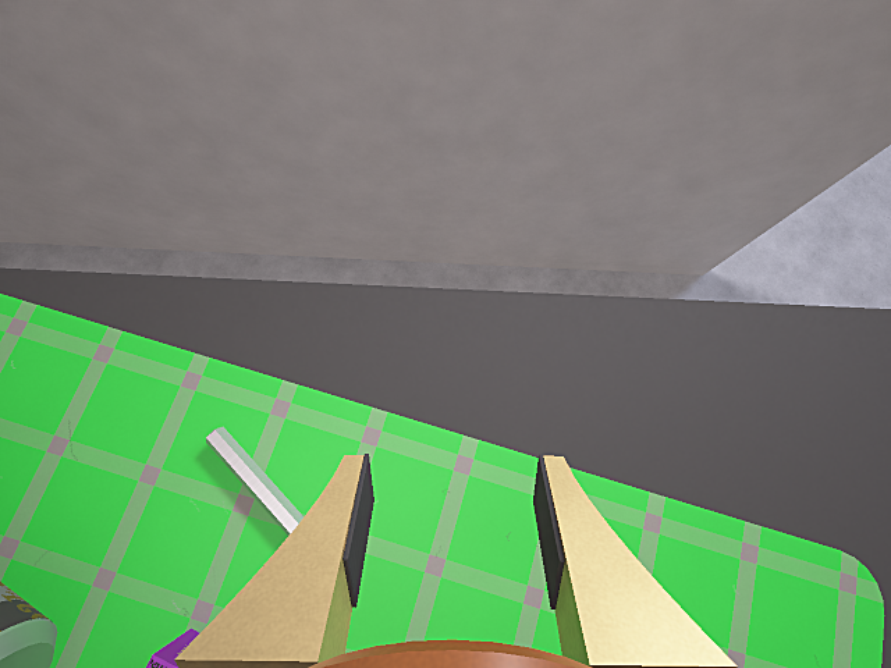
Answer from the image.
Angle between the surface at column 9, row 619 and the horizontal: 89°
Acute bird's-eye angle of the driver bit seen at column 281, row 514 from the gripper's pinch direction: 44°
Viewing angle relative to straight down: 15°
